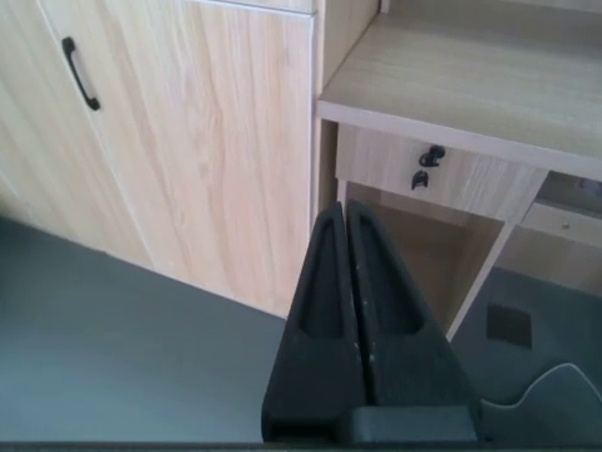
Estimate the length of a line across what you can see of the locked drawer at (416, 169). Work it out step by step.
Physical size ~ 25.5 cm
Endpoints: (338, 151), (531, 196)
Apparent size = sqrt((531 - 338)**2 + (196 - 151)**2) = 198 px
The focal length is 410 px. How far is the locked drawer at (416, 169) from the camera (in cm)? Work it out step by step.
Distance = focal length * physical size / apparent size = 410 * 25.5 / 198 = 52.8 cm
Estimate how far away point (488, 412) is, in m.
0.90
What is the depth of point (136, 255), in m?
0.98
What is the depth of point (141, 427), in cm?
82.2
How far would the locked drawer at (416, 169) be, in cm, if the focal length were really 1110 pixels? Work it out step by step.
Distance = focal length * physical size / apparent size = 1110 * 25.5 / 198 = 143.0 cm
